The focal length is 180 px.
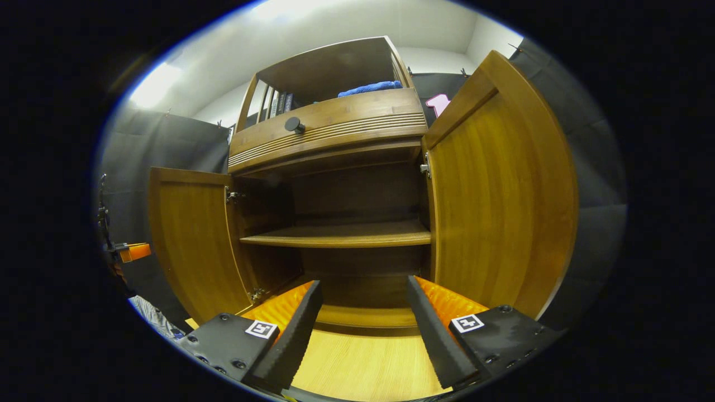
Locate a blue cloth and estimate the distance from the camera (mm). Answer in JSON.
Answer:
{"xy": [368, 87], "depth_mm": 380}

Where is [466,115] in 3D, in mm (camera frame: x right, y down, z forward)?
(111, -105, 136)

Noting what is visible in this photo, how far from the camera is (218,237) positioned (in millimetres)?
379

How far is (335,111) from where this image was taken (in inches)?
14.77

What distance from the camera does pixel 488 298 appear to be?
11.7cm

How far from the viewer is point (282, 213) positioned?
0.720 m

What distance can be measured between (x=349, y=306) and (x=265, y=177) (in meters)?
0.603

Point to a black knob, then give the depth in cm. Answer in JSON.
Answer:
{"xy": [292, 124], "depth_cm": 35.6}

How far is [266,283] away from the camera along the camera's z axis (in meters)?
0.535

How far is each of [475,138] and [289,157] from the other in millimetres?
400

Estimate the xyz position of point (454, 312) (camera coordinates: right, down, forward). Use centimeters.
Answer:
(5.7, 7.3, 7.7)

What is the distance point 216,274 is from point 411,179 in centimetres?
79.8

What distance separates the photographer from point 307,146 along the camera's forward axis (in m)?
0.387

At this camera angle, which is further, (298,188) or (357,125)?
(298,188)

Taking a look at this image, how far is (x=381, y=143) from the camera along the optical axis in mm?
360

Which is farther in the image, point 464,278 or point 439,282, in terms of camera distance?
point 439,282

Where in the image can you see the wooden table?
(362, 362)

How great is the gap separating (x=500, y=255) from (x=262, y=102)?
0.947m

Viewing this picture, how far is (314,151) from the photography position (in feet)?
1.288
